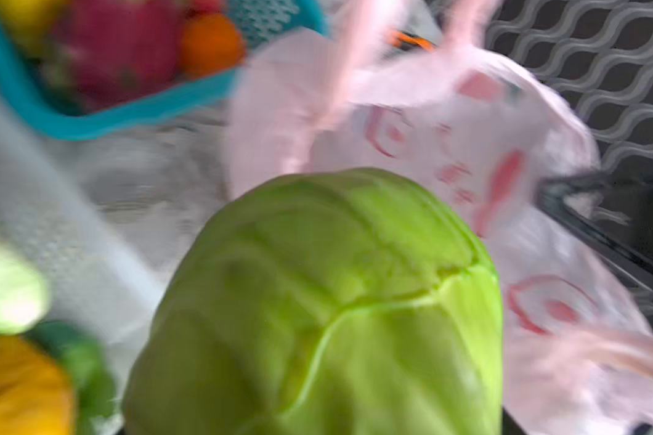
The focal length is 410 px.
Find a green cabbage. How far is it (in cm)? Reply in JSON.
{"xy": [318, 371], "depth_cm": 6.1}
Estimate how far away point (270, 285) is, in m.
0.067
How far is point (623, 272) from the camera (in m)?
0.226
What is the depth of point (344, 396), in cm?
6.1
